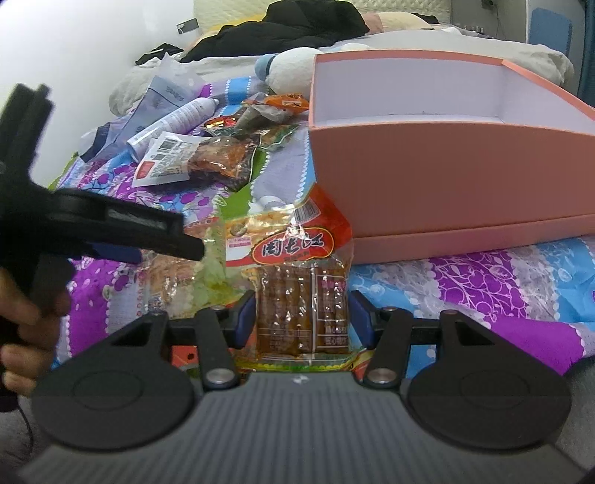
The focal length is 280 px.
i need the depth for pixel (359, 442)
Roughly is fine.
0.04 m
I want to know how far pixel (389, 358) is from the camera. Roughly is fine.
0.06 m
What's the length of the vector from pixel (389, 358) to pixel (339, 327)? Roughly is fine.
0.07 m
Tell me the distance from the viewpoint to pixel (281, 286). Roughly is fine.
0.15 m
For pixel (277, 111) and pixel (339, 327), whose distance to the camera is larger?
Pixel (277, 111)
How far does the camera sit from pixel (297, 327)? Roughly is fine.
0.14 m
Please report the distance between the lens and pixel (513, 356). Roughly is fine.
0.05 m
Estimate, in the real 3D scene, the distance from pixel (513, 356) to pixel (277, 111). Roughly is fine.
0.43 m
